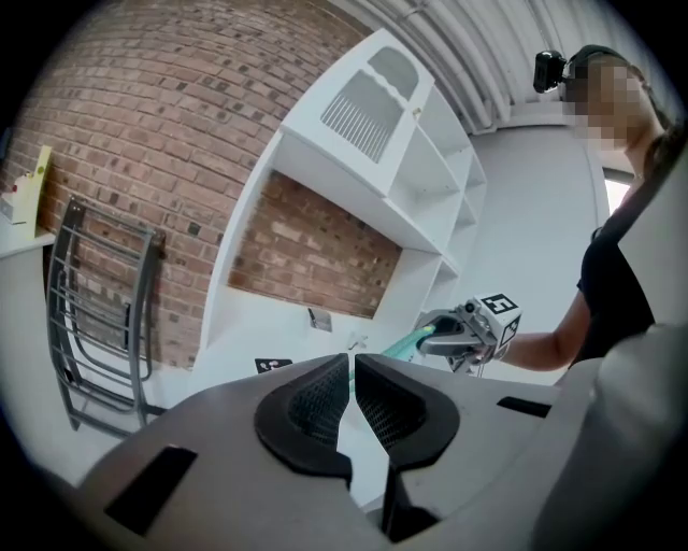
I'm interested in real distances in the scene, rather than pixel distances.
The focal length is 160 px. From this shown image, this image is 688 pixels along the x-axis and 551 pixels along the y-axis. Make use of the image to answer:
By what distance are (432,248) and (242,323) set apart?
76.0 cm

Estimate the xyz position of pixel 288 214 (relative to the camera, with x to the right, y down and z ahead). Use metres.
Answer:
(-0.235, -0.233, 0.588)

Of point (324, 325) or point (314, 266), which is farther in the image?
point (314, 266)

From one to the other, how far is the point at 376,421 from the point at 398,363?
0.124 feet

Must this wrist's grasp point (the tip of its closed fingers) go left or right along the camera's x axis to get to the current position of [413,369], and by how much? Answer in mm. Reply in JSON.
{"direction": "right", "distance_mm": 26}

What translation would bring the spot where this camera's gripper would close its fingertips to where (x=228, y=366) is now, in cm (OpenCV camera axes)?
(-27.2, 14.7, 17.0)

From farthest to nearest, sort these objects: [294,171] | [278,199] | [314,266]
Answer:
[314,266] → [278,199] → [294,171]

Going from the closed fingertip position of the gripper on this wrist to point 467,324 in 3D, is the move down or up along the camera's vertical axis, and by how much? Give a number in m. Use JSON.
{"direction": "down", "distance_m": 0.032}

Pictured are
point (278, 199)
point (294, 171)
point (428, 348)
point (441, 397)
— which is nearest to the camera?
point (441, 397)

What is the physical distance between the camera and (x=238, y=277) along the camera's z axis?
0.55 m

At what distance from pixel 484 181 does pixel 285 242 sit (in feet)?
3.96

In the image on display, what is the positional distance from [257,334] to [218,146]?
0.65m

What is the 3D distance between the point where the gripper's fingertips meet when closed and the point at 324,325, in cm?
49.8

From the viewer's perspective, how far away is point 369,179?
363 millimetres

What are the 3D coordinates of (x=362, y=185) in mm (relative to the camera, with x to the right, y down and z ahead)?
(35, -231, 390)

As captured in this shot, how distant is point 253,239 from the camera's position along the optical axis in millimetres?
545

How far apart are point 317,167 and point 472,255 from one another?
99.5 cm

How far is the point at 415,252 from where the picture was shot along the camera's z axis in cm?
76.4

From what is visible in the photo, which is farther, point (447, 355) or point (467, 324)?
point (467, 324)

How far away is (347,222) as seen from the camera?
727 millimetres

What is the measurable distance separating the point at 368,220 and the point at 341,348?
52.1cm

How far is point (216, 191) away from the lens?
0.43 m

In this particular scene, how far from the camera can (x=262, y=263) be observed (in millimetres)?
586

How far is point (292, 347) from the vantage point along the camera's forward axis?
0.47 meters

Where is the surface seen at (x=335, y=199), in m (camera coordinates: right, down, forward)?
(-0.049, -0.276, 0.564)

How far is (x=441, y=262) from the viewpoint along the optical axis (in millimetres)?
655

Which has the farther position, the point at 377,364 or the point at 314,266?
the point at 314,266
